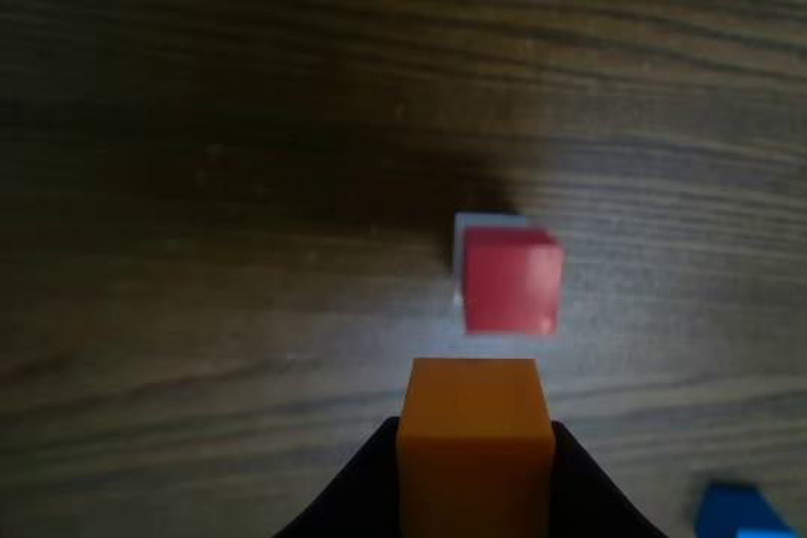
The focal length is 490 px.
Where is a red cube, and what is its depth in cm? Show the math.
Location: (513, 254)
Edge pixels: (464, 280), (559, 280)
Span in pixels = 559 - 464 = 95 px
Real span: about 2.5 cm
Distance from the camera = focal length * real span / span in pixels = 490 * 2.5 / 95 = 12.9 cm
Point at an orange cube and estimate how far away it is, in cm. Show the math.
Location: (475, 438)
Edge pixels: (396, 448), (553, 448)
Span in pixels = 553 - 396 = 157 px
Real span: about 2.6 cm
Distance from the camera = focal length * real span / span in pixels = 490 * 2.6 / 157 = 8.1 cm
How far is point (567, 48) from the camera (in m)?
0.165
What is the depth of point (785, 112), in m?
0.174
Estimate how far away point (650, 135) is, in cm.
17.4
